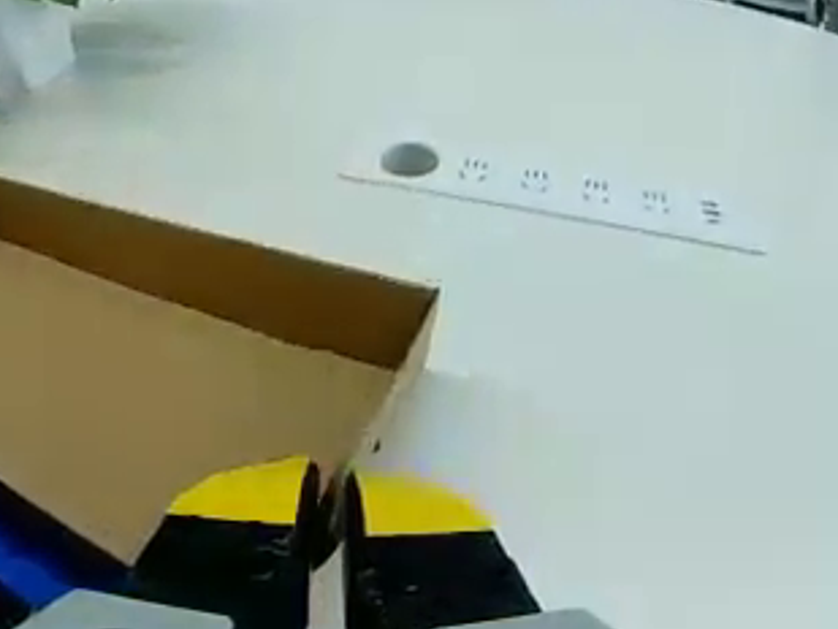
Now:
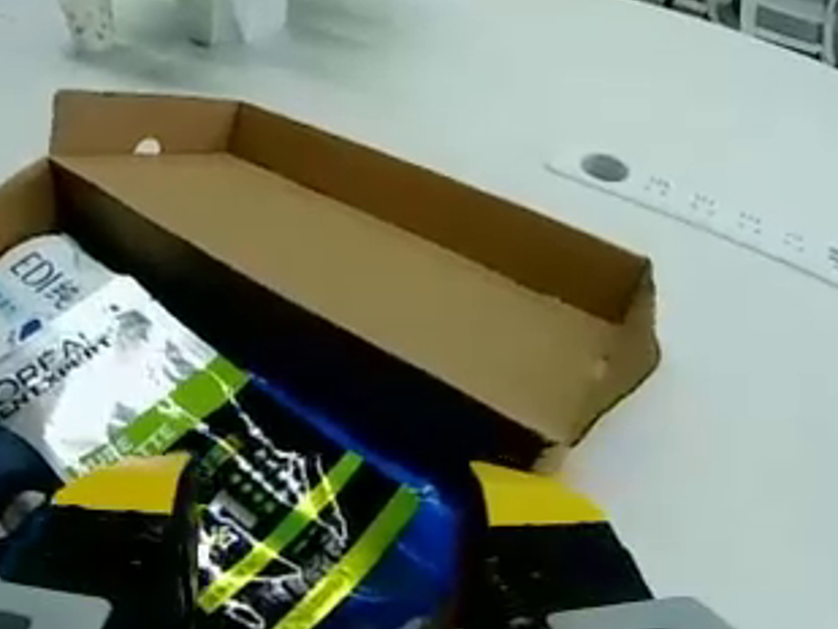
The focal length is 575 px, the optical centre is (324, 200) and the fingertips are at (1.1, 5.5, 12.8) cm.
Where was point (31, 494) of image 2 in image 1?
out of view
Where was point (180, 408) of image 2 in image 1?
out of view
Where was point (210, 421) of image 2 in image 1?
out of view
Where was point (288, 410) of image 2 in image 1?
out of view
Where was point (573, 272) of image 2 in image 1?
[347, 319]
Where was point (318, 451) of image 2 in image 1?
[5, 611]
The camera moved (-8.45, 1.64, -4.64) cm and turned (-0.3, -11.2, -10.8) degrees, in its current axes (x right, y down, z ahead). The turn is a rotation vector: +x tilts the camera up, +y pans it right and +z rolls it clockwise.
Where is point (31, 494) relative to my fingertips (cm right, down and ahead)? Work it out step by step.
Match in image 1: out of view, so can't triangulate
Estimated depth ≈ 15.6 cm
Right of the camera ≈ -9.8 cm
Down from the camera ≈ 9.9 cm
From the fingertips = (right, down, depth) - fingertips = (-9.8, 9.9, 15.6) - (1.1, 5.5, 12.8) = (-10.9, 4.4, 2.8) cm
Between the fingers? no
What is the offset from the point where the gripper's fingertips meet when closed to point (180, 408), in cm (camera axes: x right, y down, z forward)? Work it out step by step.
Match in image 1: out of view, so can't triangulate
Estimated depth ≈ 19.0 cm
Right of the camera ≈ -5.1 cm
Down from the camera ≈ 7.4 cm
From the fingertips = (right, down, depth) - fingertips = (-5.1, 7.4, 19.0) - (1.1, 5.5, 12.8) = (-6.2, 1.9, 6.2) cm
Between the fingers? no
